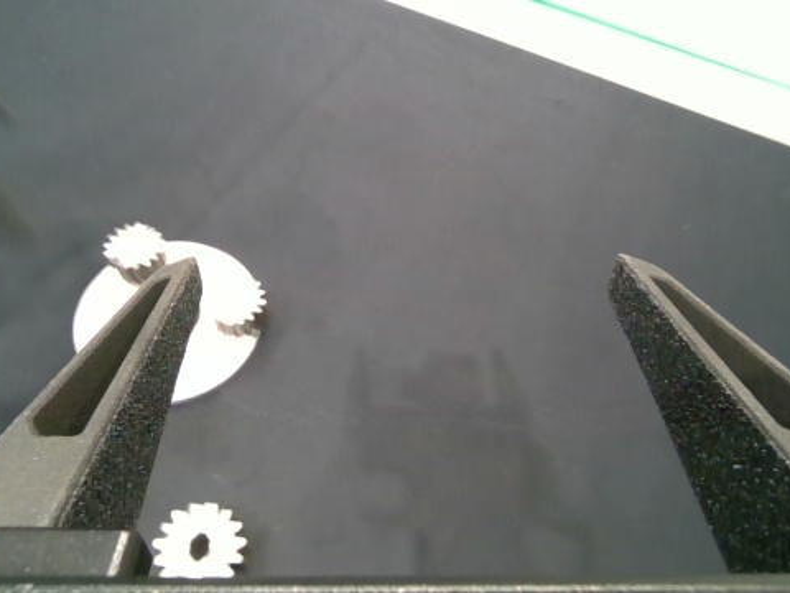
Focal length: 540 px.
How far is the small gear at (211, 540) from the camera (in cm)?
33.7
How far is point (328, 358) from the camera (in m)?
0.417
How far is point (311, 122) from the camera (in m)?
0.554
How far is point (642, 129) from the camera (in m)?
0.580
